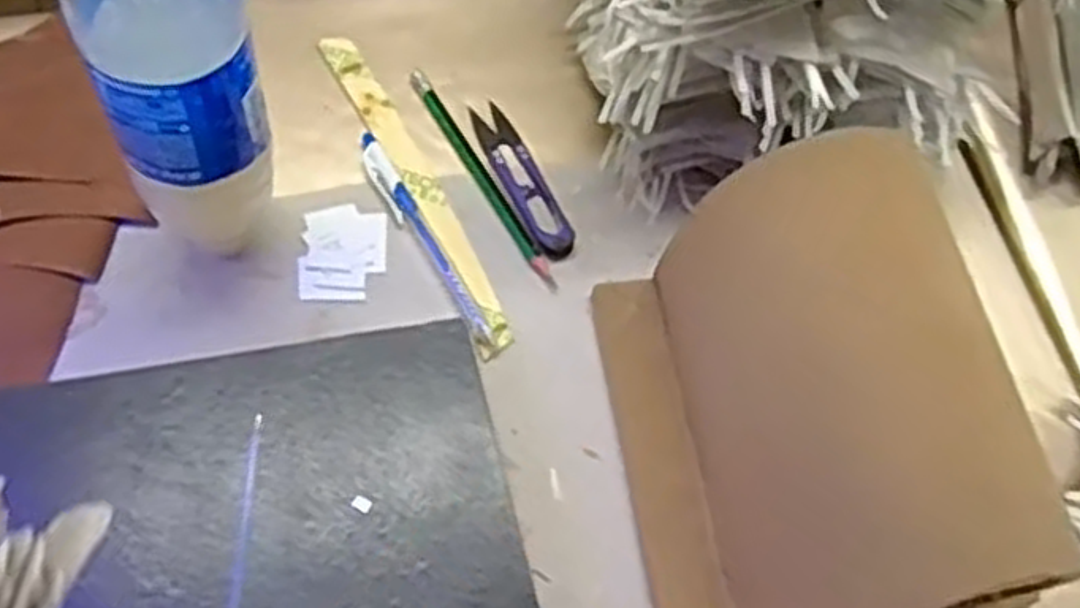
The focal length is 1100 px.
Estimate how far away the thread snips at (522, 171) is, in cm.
57.3
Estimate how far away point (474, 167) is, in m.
0.570
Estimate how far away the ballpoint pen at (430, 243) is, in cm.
55.2
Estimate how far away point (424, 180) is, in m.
0.565
